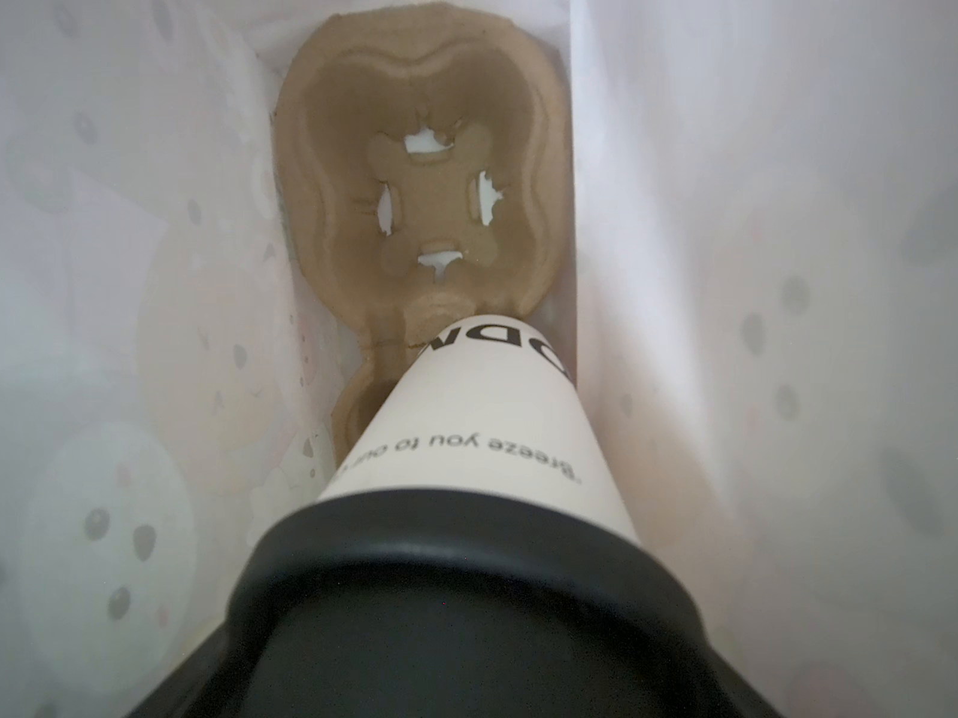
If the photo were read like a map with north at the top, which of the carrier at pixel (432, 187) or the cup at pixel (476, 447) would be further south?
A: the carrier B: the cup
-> B
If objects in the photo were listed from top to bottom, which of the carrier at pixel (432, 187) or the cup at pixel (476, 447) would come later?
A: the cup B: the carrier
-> A
